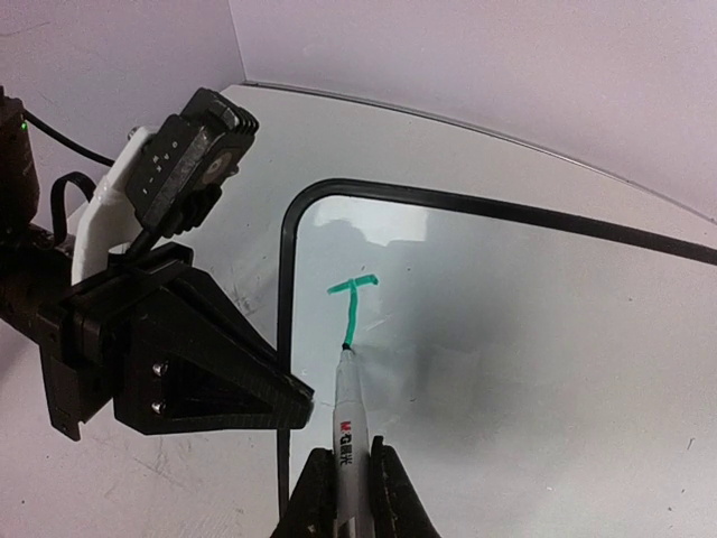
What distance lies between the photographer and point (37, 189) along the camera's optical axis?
0.142m

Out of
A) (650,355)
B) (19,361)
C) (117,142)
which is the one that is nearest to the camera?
(650,355)

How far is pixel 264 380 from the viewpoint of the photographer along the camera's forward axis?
0.144 meters

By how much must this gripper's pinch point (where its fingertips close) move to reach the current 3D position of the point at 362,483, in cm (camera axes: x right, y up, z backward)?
(0.1, 0.2, 1.4)

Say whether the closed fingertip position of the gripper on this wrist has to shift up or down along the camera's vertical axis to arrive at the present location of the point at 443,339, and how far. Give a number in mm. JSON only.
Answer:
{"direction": "up", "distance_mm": 27}

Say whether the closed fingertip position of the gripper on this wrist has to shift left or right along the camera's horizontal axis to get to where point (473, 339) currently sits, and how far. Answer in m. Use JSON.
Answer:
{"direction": "right", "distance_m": 0.040}

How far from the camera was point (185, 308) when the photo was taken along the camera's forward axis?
14.1 cm

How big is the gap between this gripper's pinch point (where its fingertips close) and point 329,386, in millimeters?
58

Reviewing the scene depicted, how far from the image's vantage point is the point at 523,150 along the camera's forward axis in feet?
1.486

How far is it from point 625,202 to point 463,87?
0.272 m

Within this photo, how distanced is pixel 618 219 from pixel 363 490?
43.7 centimetres

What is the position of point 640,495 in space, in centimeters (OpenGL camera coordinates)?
(13.4, -10.4, -12.2)

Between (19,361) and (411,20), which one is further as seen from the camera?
(411,20)

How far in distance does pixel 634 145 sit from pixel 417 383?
485 millimetres

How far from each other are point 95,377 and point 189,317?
0.046 m

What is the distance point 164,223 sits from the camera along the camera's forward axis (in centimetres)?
12.9

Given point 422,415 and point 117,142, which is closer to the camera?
point 422,415

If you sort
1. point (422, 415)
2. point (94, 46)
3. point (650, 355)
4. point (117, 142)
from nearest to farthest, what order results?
1. point (650, 355)
2. point (422, 415)
3. point (94, 46)
4. point (117, 142)

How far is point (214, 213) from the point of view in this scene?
0.418m

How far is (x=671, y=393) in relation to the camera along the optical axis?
0.349 ft

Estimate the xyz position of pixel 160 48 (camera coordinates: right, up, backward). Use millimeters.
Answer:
(-307, 360, -502)

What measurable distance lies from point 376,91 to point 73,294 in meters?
0.564

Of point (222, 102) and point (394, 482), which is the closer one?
point (394, 482)

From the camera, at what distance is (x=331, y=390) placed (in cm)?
15.2

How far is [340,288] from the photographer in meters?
0.135

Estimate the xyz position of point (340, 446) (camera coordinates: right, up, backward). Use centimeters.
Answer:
(-0.3, -4.5, -9.2)

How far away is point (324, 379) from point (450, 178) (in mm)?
337
